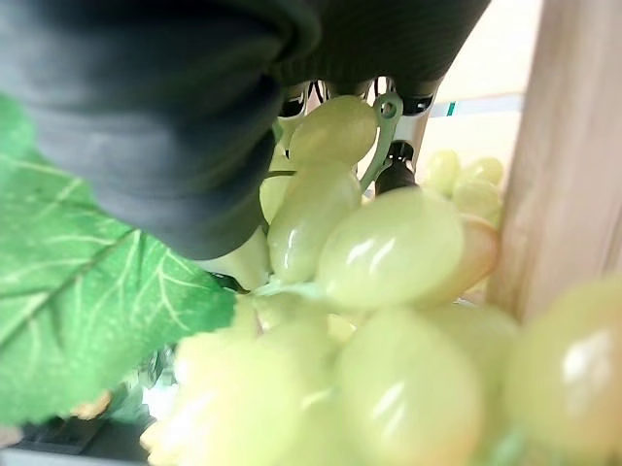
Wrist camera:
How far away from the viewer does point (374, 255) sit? Roughly 8.1 cm.
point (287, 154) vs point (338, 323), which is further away Looks like point (287, 154).
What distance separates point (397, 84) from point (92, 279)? I get 11.0 cm.
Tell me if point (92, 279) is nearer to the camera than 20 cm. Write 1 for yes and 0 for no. 1
